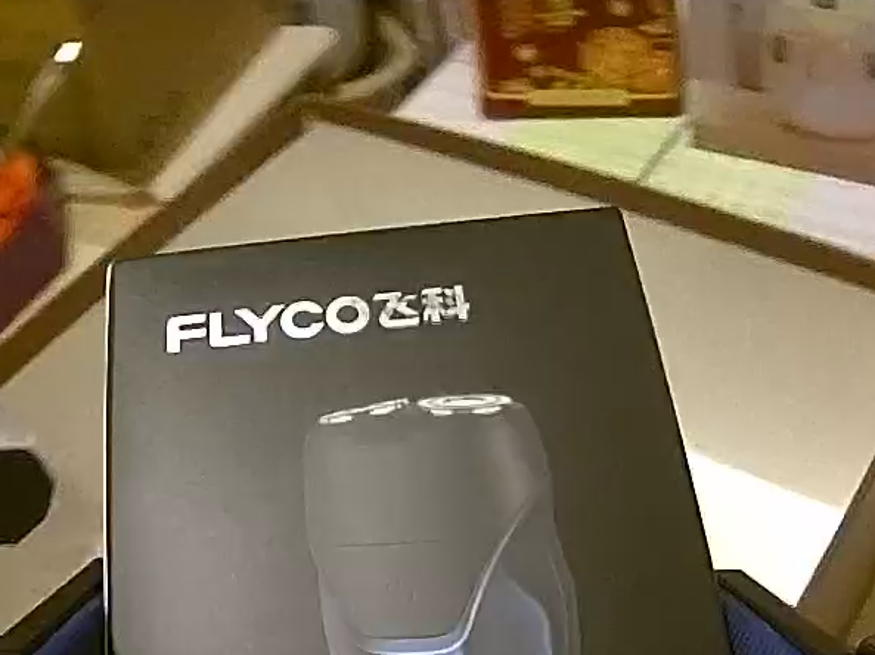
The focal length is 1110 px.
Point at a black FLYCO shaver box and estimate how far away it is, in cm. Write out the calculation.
Position in the image: (418, 635)
Opposite edges: (108, 611), (707, 554)
Apparent size = √((707 - 108)² + (611 - 554)²) = 602 px
True size ≈ 6.6 cm
Distance from the camera = focal length × true size / apparent size = 1110 × 6.6 / 602 = 12.2 cm
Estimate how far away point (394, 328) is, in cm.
13.3
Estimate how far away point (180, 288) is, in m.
0.14
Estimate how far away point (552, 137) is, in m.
0.55
